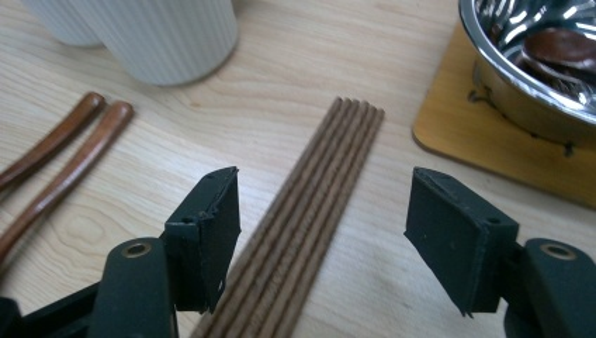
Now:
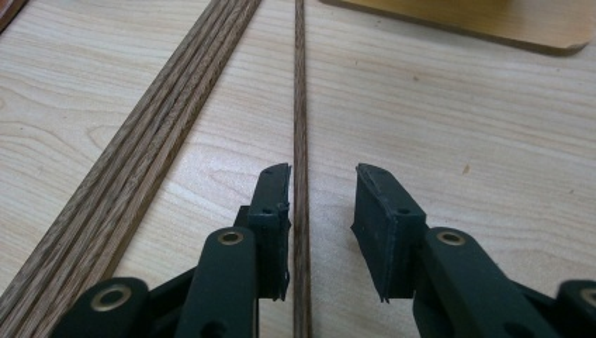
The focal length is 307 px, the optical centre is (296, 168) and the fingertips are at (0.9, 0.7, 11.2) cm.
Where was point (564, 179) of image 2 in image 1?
out of view
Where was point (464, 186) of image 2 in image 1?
out of view
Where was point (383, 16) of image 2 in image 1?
[491, 174]
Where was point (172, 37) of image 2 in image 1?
[271, 174]
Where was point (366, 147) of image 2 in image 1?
out of view
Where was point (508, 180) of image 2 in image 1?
out of view
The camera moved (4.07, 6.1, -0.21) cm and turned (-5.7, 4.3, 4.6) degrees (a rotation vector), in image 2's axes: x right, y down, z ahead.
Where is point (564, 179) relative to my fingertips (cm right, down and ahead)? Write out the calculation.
In image 1: out of view, so can't triangulate
Depth ≈ 12.2 cm
Right of the camera ≈ 10.8 cm
Down from the camera ≈ 0.4 cm
From the fingertips = (right, down, depth) - fingertips = (10.8, 0.4, 12.2) - (0.9, 0.7, 11.2) = (9.9, -0.3, 1.0) cm
Between the fingers? no
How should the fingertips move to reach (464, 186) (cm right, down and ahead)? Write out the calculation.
In image 1: out of view, so can't triangulate
Depth ≈ 12.4 cm
Right of the camera = (x - centre x) × depth / focal length = (464 - 296) × 12.4 / 307 = 6.8 cm
Down from the camera = (y - centre y) × depth / focal length = (186 - 168) × 12.4 / 307 = 0.7 cm
From the fingertips = (right, down, depth) - fingertips = (6.8, 0.7, 12.4) - (0.9, 0.7, 11.2) = (5.9, 0.0, 1.2) cm
Between the fingers? no
